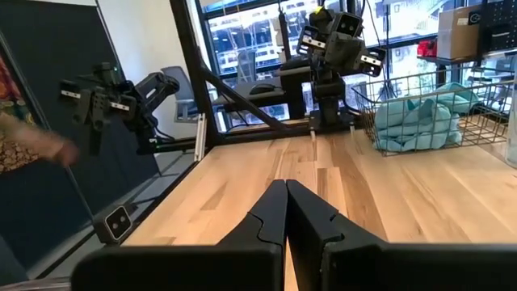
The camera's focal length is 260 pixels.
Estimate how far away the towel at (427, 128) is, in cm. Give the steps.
Physical span ≈ 10.4 cm
Edges: (419, 98), (433, 148)
Apparent span = √((433 - 419)² + (148 - 98)²) = 52 px
Distance from the camera = focal length · physical span / apparent span = 260 · 10.4 / 52 = 52.0 cm
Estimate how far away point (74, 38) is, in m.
2.114
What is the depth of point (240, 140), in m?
0.807
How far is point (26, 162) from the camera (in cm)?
174.3
